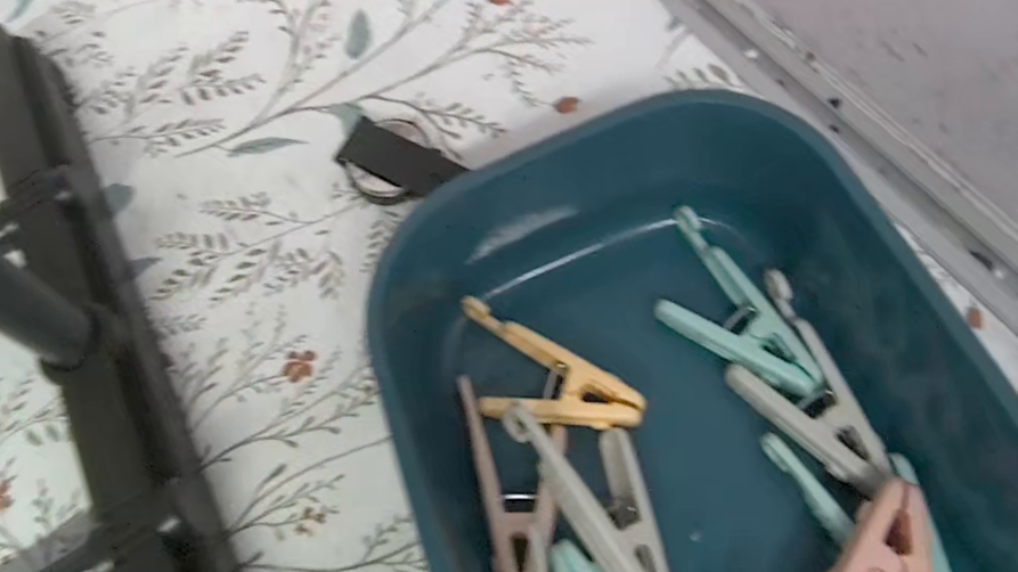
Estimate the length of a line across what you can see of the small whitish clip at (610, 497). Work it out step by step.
Physical size ≈ 3.0 cm
Opposite edges: (569, 524), (642, 478)
Apparent size = √((642 - 569)² + (524 - 478)²) = 86 px
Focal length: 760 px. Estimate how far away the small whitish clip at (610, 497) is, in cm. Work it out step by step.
Distance from the camera = focal length × physical size / apparent size = 760 × 3.0 / 86 = 26.5 cm
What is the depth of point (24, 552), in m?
0.31
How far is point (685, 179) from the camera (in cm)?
29.5
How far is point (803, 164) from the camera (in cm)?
25.5
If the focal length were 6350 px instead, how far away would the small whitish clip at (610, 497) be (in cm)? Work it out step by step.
Distance from the camera = focal length × physical size / apparent size = 6350 × 3.0 / 86 = 221.5 cm
